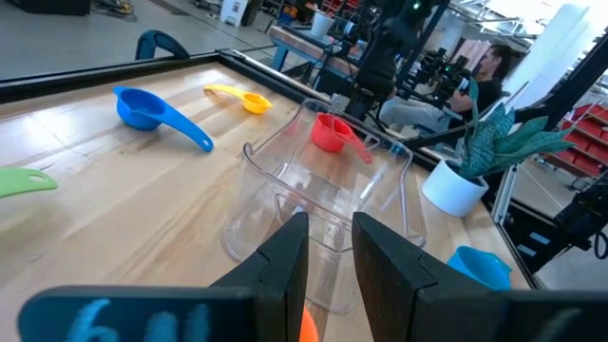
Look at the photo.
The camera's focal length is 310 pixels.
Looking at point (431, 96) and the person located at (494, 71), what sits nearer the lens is point (431, 96).
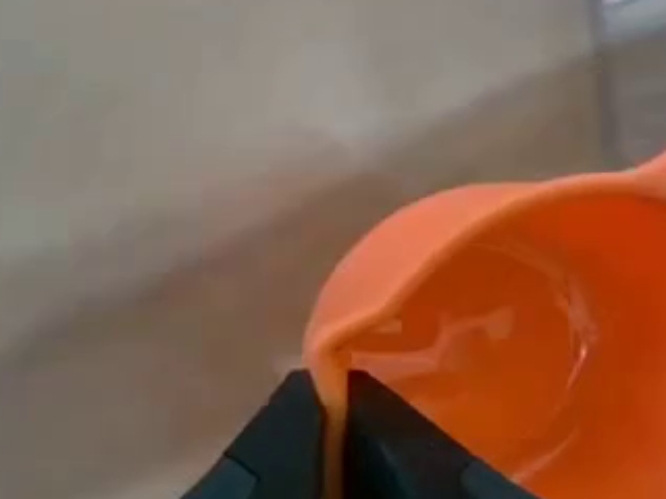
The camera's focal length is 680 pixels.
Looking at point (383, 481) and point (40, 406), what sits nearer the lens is point (383, 481).
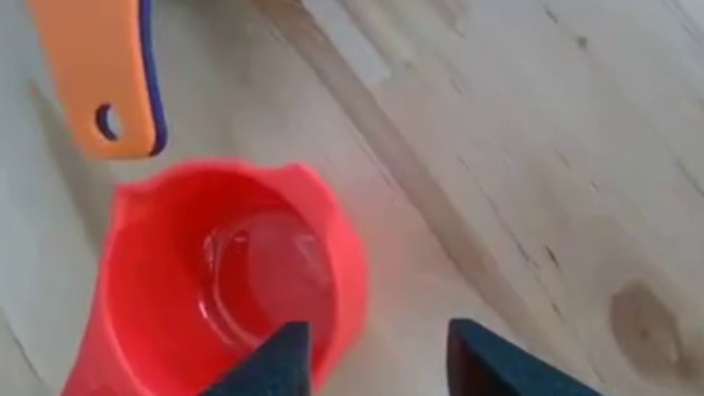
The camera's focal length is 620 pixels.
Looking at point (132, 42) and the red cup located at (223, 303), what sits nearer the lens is point (132, 42).
